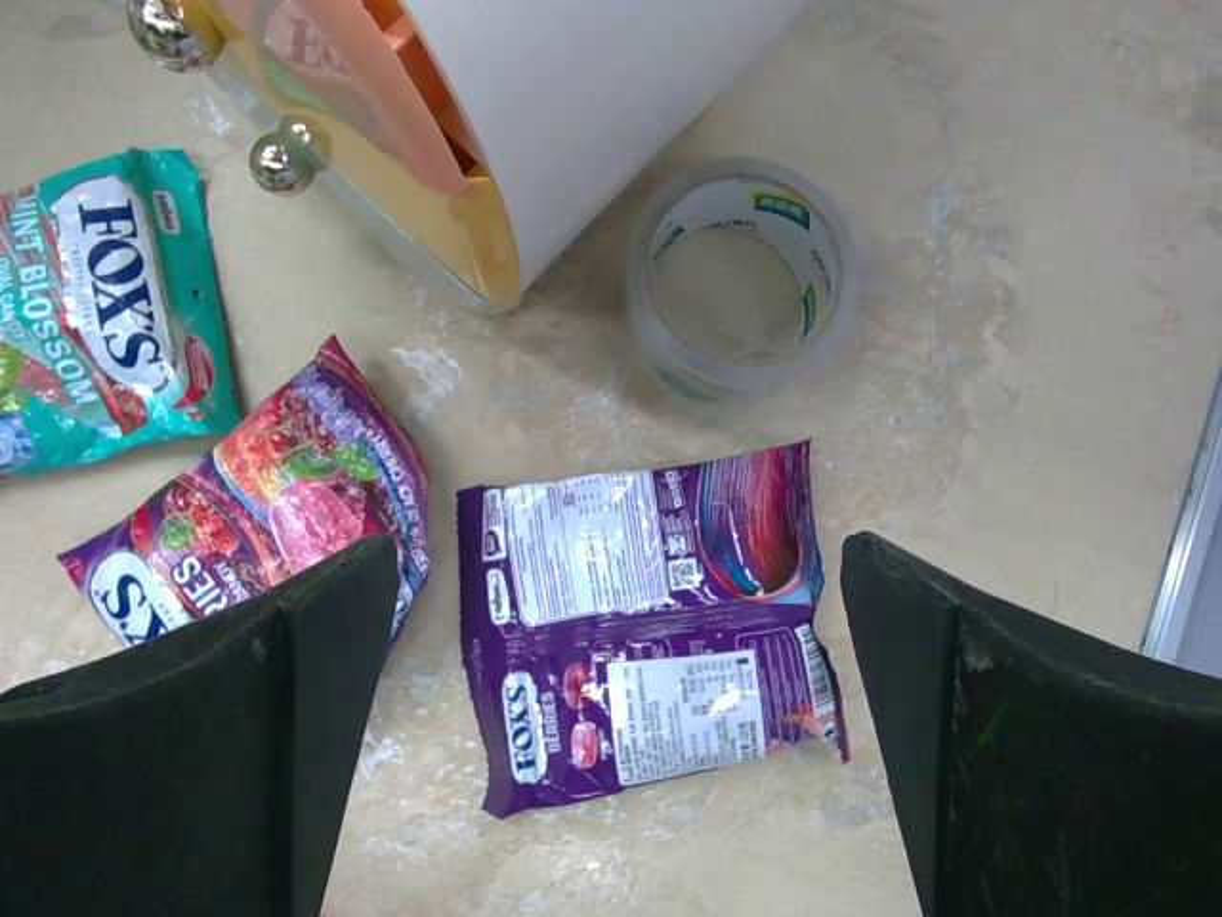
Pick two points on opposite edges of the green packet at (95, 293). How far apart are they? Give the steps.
Physical size ≈ 12.1 cm
Opposite edges: (75, 168), (121, 451)
Apparent size = √((121 - 75)² + (451 - 168)²) = 287 px
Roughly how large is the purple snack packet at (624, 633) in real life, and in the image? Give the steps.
Physical size ≈ 14.6 cm
Opposite edges: (464, 655), (814, 608)
Apparent size = √((814 - 464)² + (655 - 608)²) = 353 px
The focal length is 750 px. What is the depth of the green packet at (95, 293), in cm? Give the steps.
Distance = focal length × physical size / apparent size = 750 × 12.1 / 287 = 31.6 cm
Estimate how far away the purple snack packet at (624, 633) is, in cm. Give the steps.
Distance = focal length × physical size / apparent size = 750 × 14.6 / 353 = 31.0 cm
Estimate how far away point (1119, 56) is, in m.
0.38
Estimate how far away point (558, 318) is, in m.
0.34
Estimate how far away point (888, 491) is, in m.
0.34
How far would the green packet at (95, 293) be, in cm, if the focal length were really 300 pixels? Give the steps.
Distance = focal length × physical size / apparent size = 300 × 12.1 / 287 = 12.6 cm
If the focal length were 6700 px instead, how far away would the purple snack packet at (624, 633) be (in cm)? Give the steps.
Distance = focal length × physical size / apparent size = 6700 × 14.6 / 353 = 277.1 cm
